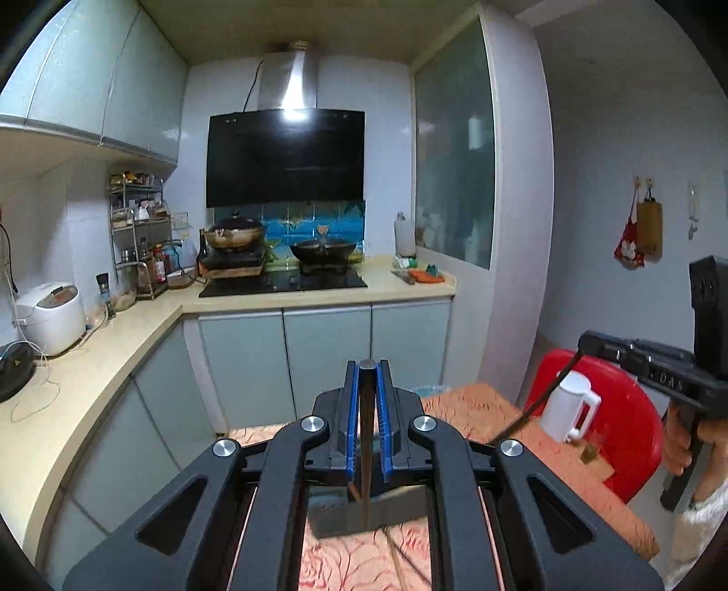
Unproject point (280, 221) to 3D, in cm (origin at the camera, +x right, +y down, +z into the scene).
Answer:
(-46.9, -45.8, 150.0)

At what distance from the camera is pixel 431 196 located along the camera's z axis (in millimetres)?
1410

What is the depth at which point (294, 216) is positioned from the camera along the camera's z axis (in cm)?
150.9

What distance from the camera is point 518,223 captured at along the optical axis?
2.969 feet

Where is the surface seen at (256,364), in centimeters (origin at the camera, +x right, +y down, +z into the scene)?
(-46.2, 27.1, 113.7)

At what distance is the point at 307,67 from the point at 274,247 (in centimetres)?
110.3

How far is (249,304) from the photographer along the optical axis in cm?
105.7

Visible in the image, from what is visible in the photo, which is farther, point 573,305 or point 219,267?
point 573,305

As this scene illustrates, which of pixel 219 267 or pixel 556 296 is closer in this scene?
pixel 219 267

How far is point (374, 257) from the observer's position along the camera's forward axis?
1702 mm

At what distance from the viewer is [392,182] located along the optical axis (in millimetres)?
1576

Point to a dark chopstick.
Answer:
(365, 437)

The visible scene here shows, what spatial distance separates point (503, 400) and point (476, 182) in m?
0.831

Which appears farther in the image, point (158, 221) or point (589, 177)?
point (589, 177)

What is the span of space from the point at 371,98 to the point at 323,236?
3.107 feet

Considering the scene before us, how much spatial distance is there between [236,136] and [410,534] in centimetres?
166.6

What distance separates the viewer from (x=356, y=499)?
0.285 m

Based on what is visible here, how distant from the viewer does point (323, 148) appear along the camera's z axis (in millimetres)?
1312
